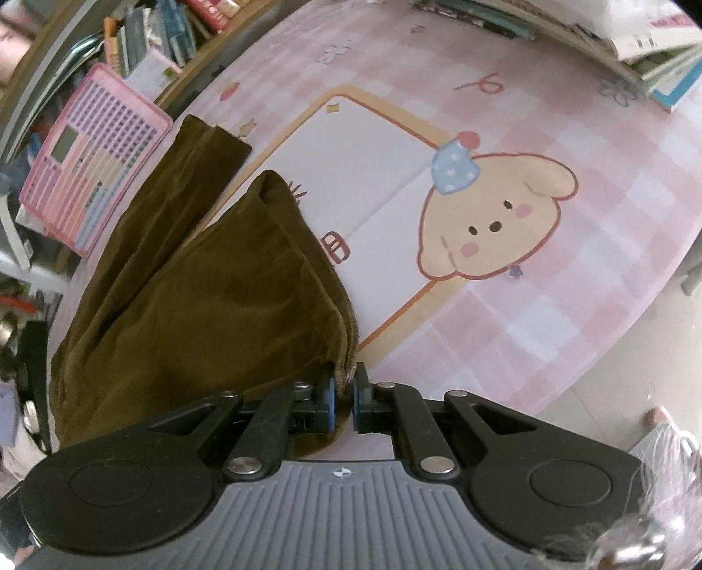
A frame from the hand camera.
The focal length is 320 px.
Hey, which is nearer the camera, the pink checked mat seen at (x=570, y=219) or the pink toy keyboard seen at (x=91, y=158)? It's the pink checked mat.
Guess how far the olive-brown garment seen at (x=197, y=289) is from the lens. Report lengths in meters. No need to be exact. Somewhere near 0.25 m.
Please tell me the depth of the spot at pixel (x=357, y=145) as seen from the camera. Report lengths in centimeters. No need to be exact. About 23 cm.
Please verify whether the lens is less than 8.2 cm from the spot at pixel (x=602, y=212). no
